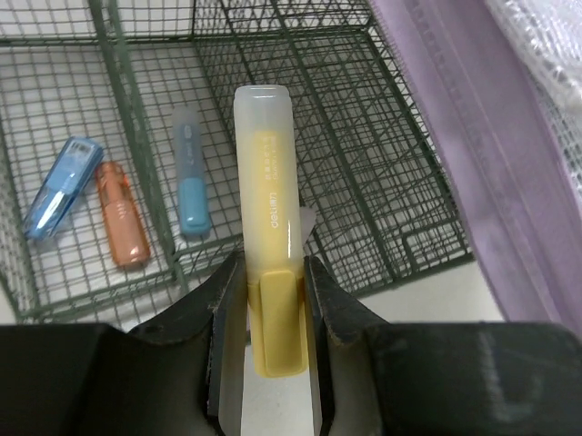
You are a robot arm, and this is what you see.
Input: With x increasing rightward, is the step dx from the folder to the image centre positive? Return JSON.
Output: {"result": "no"}
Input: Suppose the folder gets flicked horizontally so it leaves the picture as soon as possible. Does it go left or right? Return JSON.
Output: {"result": "right"}
